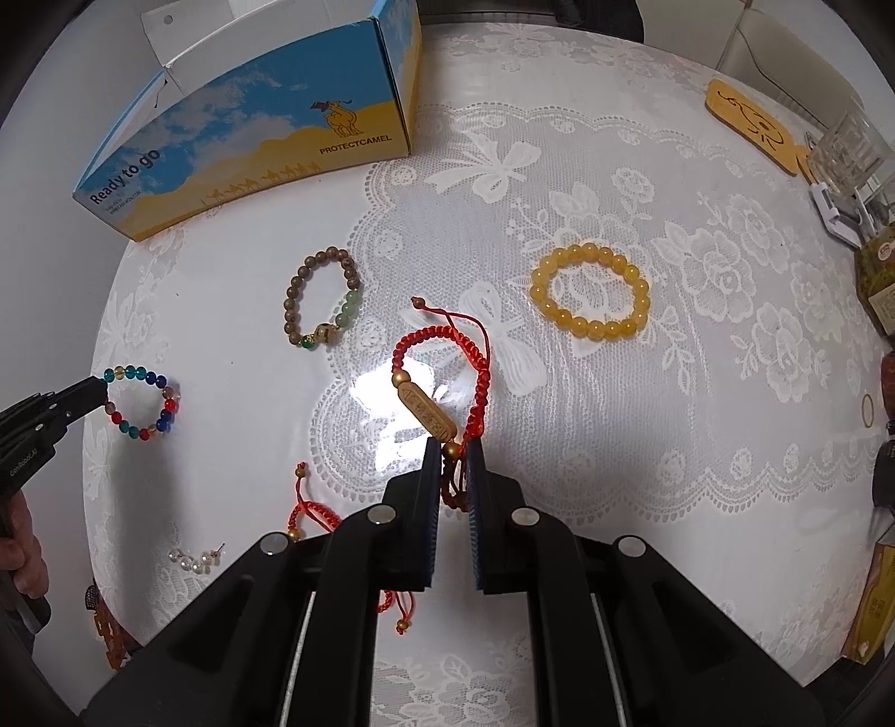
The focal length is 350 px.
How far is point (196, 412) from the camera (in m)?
0.19
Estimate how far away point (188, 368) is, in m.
0.20
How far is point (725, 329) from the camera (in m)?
0.17
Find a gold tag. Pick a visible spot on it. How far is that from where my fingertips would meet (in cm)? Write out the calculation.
Where the fingertips would meet: at (459, 459), depth ≈ 12.9 cm
Gold tag: at (430, 415), depth ≈ 13.3 cm
Forward = object depth - fingertip depth = 13.3 - 12.9 = 0.4 cm
Right of the fingertips ≈ -1.1 cm
Down from the fingertips ≈ -1.7 cm
Total distance = √(forward² + right² + down²) = √(0.4² + (-1.1)² + (-1.7)²) = 2.1 cm
